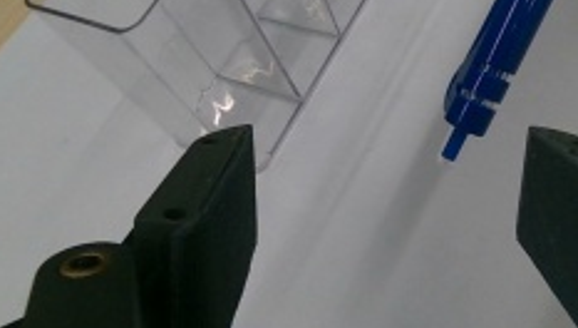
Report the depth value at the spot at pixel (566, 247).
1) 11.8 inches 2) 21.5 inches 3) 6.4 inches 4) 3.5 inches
4)
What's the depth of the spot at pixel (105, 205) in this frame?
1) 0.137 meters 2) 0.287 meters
2)
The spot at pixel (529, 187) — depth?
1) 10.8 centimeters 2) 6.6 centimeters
1)
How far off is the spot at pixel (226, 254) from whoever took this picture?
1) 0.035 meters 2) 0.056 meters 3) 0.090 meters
3)
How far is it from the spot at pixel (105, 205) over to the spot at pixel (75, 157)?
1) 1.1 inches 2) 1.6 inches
2)
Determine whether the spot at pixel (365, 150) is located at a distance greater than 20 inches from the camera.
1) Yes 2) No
2)
